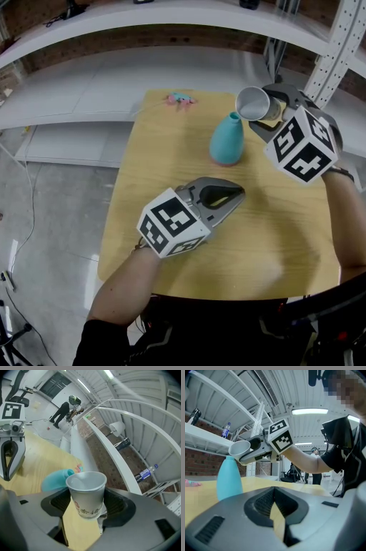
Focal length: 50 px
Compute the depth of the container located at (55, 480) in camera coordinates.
0.11 m

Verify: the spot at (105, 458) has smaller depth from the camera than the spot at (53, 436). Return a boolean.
True

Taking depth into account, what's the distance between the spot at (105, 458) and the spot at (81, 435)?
0.99 m

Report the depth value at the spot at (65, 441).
1.41 m

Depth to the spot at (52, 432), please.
1.48 m

